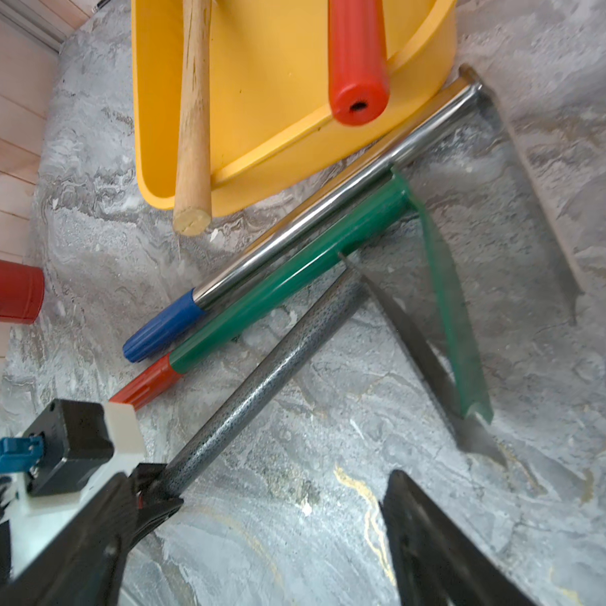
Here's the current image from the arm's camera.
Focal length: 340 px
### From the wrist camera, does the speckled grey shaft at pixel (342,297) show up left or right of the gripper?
Right.

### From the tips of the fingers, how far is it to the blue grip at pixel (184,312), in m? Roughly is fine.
About 0.23m from the blue grip at pixel (184,312).

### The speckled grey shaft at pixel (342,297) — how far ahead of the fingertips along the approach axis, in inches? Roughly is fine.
It's 5in.

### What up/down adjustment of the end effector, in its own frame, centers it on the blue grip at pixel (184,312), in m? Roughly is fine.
It's 0.06m down in the gripper's frame.

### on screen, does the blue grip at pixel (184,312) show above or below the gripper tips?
In the image, the blue grip at pixel (184,312) is above the gripper tips.

